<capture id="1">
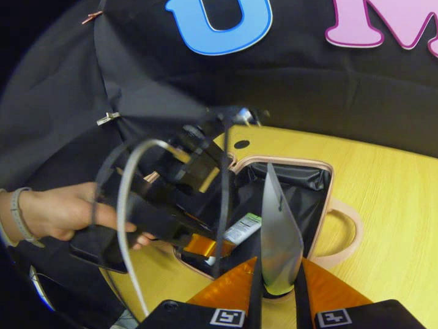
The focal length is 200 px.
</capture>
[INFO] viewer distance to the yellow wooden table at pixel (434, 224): 19 centimeters
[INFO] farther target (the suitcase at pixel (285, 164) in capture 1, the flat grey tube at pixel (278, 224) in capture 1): the suitcase
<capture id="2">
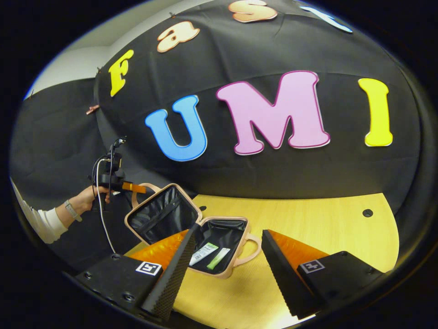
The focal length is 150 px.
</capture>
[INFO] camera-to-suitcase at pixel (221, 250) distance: 46 centimeters
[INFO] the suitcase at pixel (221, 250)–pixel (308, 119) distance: 62 centimeters
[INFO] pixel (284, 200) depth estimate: 66 centimeters
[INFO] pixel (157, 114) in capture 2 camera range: 62 centimeters
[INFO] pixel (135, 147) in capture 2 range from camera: 80 centimeters
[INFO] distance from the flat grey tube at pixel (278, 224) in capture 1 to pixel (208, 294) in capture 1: 6 centimeters
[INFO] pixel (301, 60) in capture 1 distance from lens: 37 centimeters
